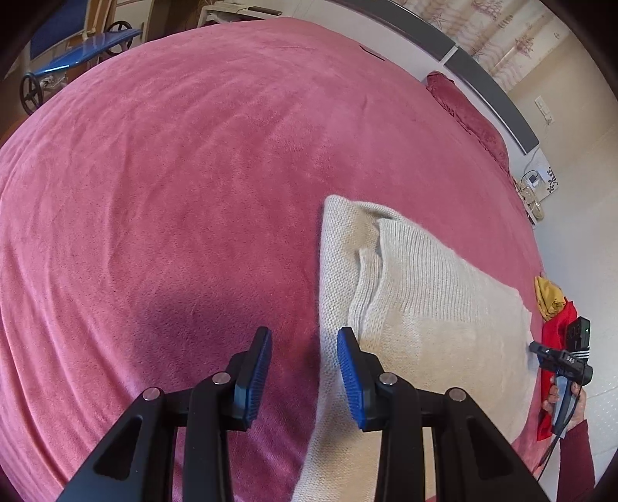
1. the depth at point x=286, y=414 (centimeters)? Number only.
12.3
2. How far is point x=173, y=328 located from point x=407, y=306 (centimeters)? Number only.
16.0
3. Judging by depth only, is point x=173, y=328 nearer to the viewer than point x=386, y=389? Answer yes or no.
no
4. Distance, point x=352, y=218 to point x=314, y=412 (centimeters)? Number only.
14.7
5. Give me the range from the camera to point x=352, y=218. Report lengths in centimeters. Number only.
18.7
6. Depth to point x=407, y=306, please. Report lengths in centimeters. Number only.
16.4
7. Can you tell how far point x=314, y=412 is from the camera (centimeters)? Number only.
12.8
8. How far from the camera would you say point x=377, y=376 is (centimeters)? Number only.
8.0
